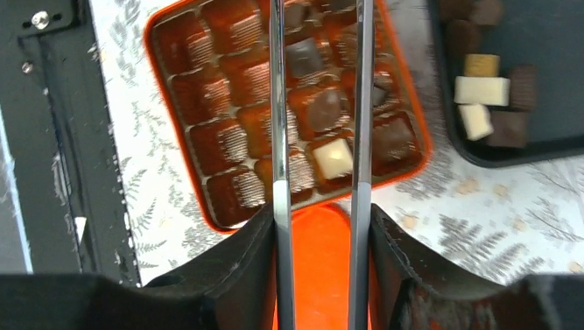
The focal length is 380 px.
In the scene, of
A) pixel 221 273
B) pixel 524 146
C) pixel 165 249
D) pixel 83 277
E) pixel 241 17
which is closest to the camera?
pixel 83 277

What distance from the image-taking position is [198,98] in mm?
323

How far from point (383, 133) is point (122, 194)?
0.263 metres

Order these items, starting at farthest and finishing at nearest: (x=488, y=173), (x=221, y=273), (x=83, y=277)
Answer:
(x=488, y=173), (x=221, y=273), (x=83, y=277)

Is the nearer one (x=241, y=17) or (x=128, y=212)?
(x=241, y=17)

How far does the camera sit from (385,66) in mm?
293

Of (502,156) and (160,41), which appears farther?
(160,41)

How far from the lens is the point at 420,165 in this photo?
259 millimetres

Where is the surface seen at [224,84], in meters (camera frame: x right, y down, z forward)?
(-0.055, -0.066, 0.318)

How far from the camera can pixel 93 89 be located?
0.387 m

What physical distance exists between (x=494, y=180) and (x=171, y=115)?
268 mm

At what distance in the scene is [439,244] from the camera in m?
0.317

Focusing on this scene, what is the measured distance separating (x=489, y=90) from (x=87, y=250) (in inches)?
16.04

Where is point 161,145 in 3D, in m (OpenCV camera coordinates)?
(-0.124, -0.018, 0.374)

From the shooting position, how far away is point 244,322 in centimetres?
8.2

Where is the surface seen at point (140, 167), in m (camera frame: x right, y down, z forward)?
(-0.146, 0.003, 0.382)

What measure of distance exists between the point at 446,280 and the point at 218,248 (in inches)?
2.24

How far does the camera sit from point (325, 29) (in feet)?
1.000

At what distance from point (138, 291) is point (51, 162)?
1.390ft

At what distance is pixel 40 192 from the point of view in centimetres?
40.9

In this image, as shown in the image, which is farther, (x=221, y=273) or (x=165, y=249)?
(x=165, y=249)

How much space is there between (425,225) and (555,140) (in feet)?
0.407

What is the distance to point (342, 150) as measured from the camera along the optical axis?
1.014ft
